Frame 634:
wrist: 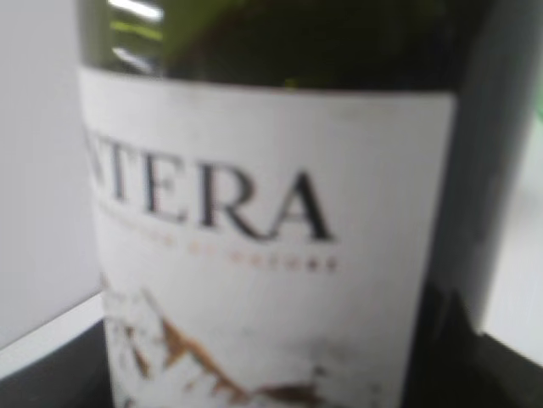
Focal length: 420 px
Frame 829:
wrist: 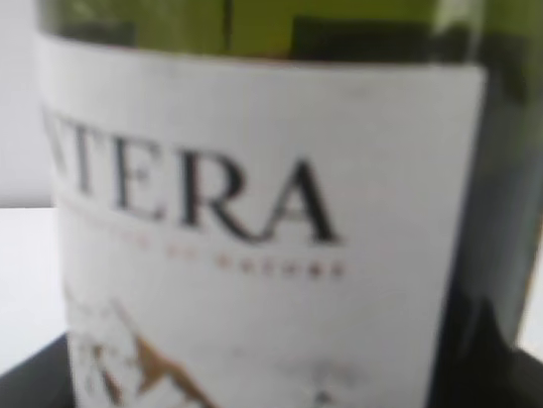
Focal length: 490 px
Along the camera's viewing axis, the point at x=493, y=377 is 7.9 cm out.
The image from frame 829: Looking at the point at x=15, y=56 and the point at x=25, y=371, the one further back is the point at x=15, y=56.
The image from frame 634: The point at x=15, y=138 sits 32.6 cm from the camera.
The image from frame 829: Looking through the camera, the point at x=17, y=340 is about 18.5 cm away.
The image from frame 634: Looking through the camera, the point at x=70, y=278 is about 39.1 cm away.
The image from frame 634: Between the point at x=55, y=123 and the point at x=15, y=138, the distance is 3.2 cm.
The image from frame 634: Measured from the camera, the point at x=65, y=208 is 37.1 cm away.
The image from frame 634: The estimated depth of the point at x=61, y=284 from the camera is 38.7 cm.
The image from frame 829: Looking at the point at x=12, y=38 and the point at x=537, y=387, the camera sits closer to the point at x=537, y=387.
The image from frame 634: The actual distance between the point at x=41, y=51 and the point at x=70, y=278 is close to 20.2 cm.
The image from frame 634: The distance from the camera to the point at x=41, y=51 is 30.4 cm.
